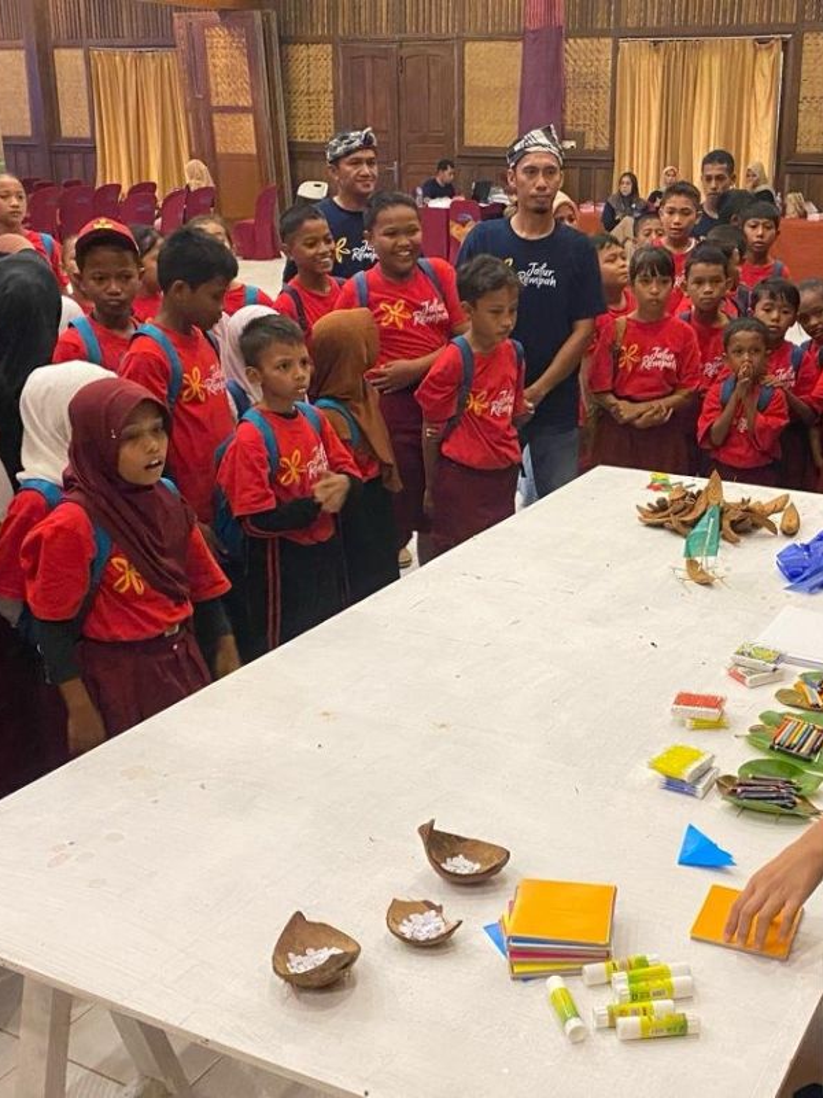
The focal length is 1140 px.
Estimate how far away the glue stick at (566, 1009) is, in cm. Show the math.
Edge pixels: (550, 976), (581, 1042)
Physical size ≈ 7.9 cm
Size in pixels = √((581 − 550)² + (1042 − 976)²) = 73 px
Depth = focal length × physical size / size in pixels = 1140 × 7.9 / 73 = 123.4 cm
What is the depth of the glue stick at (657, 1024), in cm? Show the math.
Edge pixels: (615, 1030), (699, 1023)
Physical size ≈ 8.9 cm
Size in pixels = √((699 − 615)² + (1030 − 1023)²) = 84 px
Depth = focal length × physical size / size in pixels = 1140 × 8.9 / 84 = 120.8 cm
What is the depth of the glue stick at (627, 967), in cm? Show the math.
Edge pixels: (581, 978), (659, 959)
Physical size ≈ 9.1 cm
Size in pixels = √((659 − 581)² + (978 − 959)²) = 80 px
Depth = focal length × physical size / size in pixels = 1140 × 9.1 / 80 = 129.7 cm
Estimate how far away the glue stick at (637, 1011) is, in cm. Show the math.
Edge pixels: (597, 1023), (674, 1001)
Physical size ≈ 8.7 cm
Size in pixels = √((674 − 597)² + (1023 − 1001)²) = 80 px
Depth = focal length × physical size / size in pixels = 1140 × 8.7 / 80 = 124.0 cm
